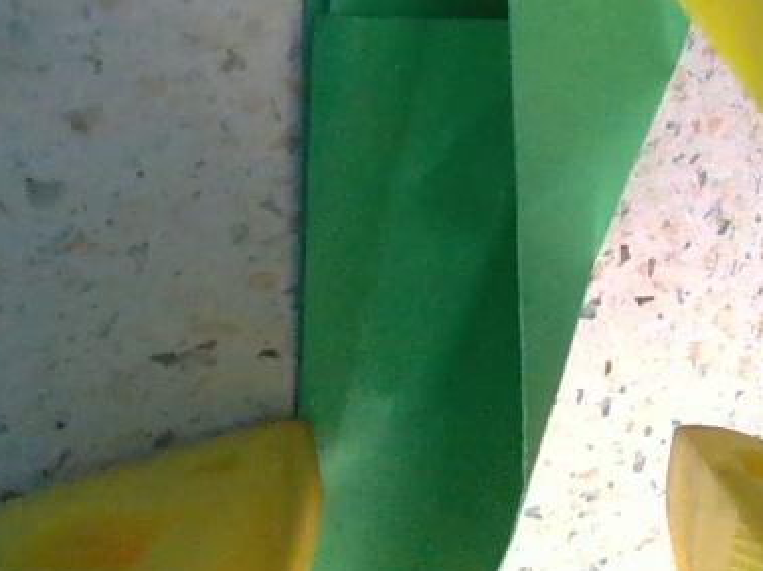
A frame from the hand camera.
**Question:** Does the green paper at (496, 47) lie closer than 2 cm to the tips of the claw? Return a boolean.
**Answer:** False

